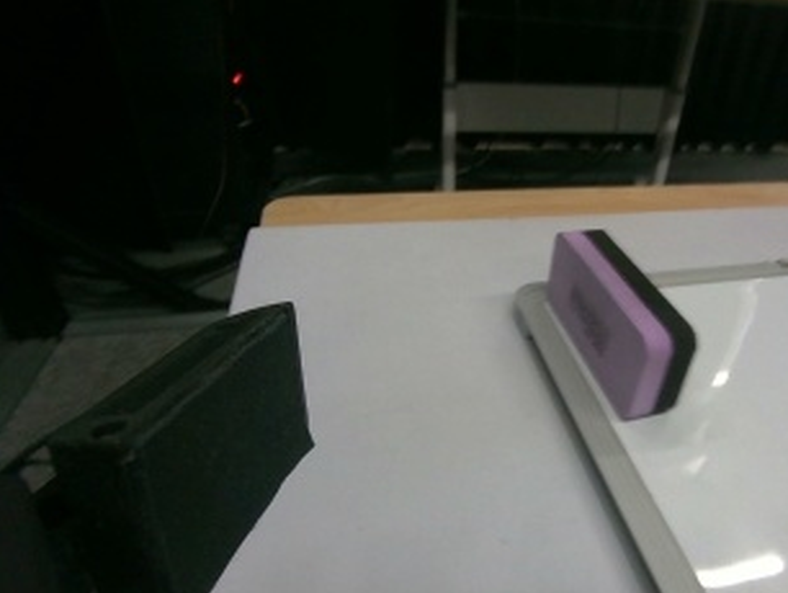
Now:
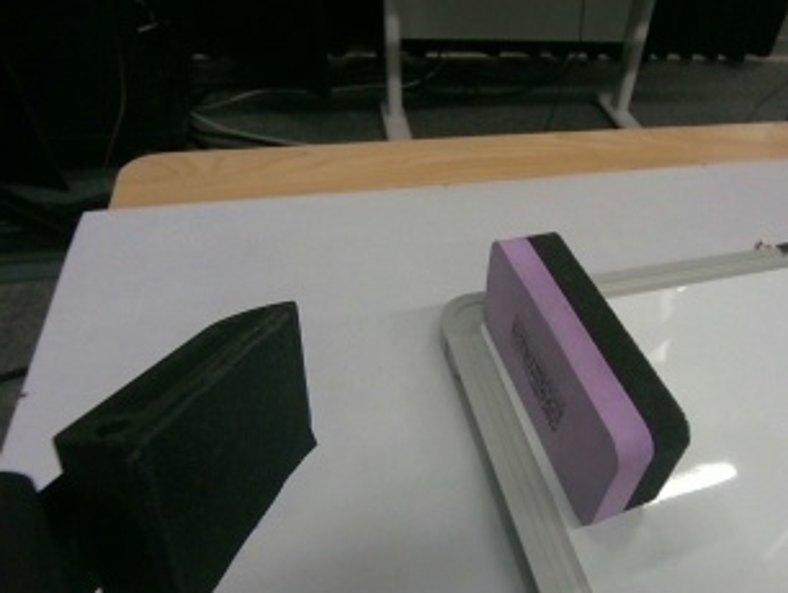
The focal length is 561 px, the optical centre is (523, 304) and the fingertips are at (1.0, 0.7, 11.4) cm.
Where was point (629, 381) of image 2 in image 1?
[654, 307]
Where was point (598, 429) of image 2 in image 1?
[633, 335]
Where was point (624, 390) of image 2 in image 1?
[651, 313]
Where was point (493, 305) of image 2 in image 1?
[555, 282]
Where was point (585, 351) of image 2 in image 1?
[624, 292]
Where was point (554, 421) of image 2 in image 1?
[602, 349]
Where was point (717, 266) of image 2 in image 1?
[729, 272]
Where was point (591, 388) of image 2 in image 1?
[628, 311]
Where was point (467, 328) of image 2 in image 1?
[535, 304]
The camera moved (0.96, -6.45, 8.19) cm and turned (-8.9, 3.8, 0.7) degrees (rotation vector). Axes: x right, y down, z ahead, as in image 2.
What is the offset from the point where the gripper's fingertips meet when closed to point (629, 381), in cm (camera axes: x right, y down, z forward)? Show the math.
Match in image 1: (654, 307)
Lens distortion: small
Corrected for the turn = (654, 307) rotated by (8.9, -3.8, -0.7) degrees = (616, 218)
Parallax in y = 218 − 381 = -163 px
Pixels from centre = 218 − 304 = -86 px
Depth = (focal length × move down − pixels from centre × move ahead) / parallax = (561 × (-6.45) − (-86) × 8.19) / (-163) = (-3618.45 − (-704.34)) / (-163) = -2914.11 / (-163) = 17.9 cm
Right of the camera = (x − centre x) × depth / focal length = (629 − 523) × 17.9 / 561 = 3.4 cm
Down from the camera = (y − centre y) × depth / focal length = (381 − 304) × 17.9 / 561 = 2.5 cm
Offset = (right, down, depth) − fingertips = (3.4, 2.5, 17.9) − (1.0, 0.7, 11.4) = (2.4, 1.8, 6.5) cm
Between the fingers? no
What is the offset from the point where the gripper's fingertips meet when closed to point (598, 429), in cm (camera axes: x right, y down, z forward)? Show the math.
Match in image 1: (633, 335)
Lens distortion: small
Corrected for the turn = (633, 335) rotated by (8.9, -3.8, -0.7) degrees = (595, 247)
Parallax in y = 247 − 429 = -182 px
Pixels from centre = 247 − 304 = -57 px
Depth = (focal length × move down − pixels from centre × move ahead) / parallax = (561 × (-6.45) − (-57) × 8.19) / (-182) = (-3618.45 − (-466.83)) / (-182) = -3151.62 / (-182) = 17.3 cm
Right of the camera = (x − centre x) × depth / focal length = (598 − 523) × 17.3 / 561 = 2.3 cm
Down from the camera = (y − centre y) × depth / focal length = (429 − 304) × 17.3 / 561 = 3.9 cm
Offset = (right, down, depth) − fingertips = (2.3, 3.9, 17.3) − (1.0, 0.7, 11.4) = (1.3, 3.2, 5.9) cm
Between the fingers? no
